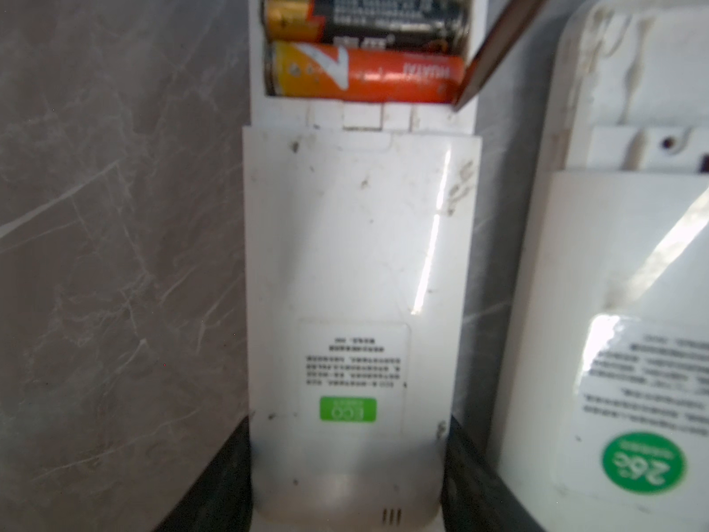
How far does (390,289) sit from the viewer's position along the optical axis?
0.241 ft

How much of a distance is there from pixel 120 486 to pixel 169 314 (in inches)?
4.09

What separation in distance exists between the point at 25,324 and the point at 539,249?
9.00 inches

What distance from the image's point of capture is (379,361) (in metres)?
0.077

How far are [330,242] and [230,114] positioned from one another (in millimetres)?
60

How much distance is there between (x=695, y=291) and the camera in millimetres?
59

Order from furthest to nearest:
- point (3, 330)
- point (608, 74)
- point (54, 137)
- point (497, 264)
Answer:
point (3, 330), point (54, 137), point (497, 264), point (608, 74)

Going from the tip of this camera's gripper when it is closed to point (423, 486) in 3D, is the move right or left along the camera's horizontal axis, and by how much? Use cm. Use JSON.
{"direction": "right", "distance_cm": 2.2}

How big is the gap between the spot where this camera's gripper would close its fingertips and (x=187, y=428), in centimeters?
8.1

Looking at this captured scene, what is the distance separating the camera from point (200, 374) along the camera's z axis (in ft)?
0.402

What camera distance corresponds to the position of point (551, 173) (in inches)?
2.62

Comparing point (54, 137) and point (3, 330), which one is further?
point (3, 330)

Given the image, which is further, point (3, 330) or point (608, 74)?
point (3, 330)

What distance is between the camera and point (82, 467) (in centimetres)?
15.9

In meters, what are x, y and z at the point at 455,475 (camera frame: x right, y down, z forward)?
(0.026, 0.051, 0.078)

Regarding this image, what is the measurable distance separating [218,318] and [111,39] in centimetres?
10.2

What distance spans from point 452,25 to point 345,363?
0.078 meters

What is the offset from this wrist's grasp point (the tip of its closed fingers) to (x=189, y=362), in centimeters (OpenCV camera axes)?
(-6.6, -1.2, 2.8)

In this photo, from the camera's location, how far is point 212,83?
0.097 meters

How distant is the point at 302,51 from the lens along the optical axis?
65mm

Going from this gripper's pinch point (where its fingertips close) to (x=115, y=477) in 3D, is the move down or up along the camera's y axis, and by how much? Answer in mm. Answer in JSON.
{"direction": "down", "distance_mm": 53}

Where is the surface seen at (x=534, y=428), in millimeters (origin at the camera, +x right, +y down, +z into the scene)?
(43, 37, 73)

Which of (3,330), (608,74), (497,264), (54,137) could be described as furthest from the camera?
(3,330)

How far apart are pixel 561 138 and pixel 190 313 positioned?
130mm

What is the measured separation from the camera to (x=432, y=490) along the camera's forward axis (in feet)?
0.273

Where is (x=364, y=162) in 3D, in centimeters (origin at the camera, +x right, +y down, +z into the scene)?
(0.2, -2.3, 6.9)

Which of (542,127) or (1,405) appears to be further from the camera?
(1,405)
